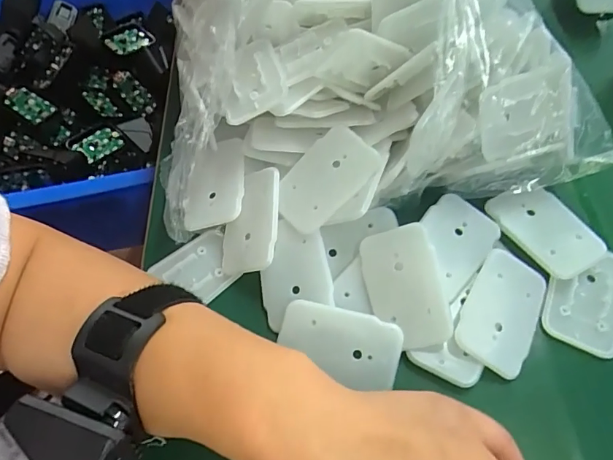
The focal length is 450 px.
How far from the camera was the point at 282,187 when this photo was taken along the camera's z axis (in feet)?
0.949

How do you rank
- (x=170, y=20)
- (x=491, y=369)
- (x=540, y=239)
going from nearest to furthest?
1. (x=491, y=369)
2. (x=540, y=239)
3. (x=170, y=20)

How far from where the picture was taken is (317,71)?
272 millimetres

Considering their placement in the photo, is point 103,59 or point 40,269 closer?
point 40,269

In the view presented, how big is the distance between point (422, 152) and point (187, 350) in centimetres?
16.2

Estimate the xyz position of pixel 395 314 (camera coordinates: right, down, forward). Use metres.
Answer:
(0.052, 0.049, 0.260)

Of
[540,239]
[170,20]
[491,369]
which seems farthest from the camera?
[170,20]

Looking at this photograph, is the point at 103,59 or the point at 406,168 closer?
the point at 406,168

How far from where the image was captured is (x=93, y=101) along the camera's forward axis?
569mm

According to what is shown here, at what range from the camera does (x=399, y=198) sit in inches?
11.12

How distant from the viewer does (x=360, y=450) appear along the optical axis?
0.559 feet

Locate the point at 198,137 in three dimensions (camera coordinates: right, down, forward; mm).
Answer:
(-66, -56, 276)

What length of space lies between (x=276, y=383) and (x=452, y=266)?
0.132 m

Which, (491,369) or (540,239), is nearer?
(491,369)

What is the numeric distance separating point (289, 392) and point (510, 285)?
15.0 cm

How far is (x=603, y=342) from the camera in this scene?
25.2cm

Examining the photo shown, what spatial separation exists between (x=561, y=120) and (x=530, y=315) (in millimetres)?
115

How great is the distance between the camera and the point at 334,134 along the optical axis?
284 millimetres

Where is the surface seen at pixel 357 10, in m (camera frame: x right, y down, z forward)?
(0.032, -0.136, 0.280)

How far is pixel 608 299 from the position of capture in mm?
260

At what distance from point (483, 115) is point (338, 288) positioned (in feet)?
0.424

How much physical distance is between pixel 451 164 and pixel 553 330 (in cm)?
11.1

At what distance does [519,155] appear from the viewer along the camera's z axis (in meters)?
0.269
